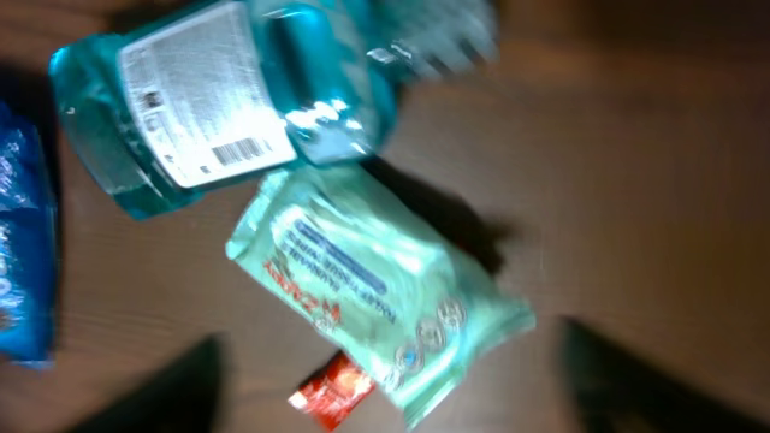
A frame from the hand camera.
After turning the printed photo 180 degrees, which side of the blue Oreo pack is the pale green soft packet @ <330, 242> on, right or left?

Left.

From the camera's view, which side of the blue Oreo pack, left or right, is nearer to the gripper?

Right.

